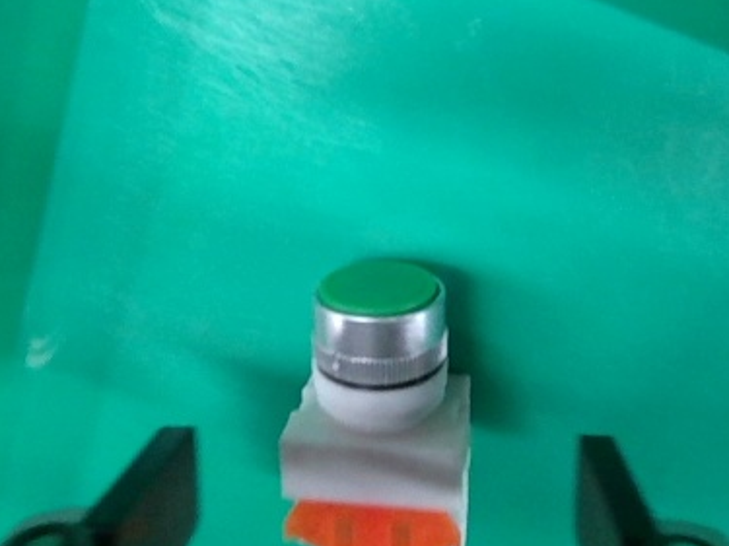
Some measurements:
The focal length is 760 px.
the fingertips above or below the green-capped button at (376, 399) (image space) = below
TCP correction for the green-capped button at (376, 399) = left 0.1 centimetres / up 2.5 centimetres
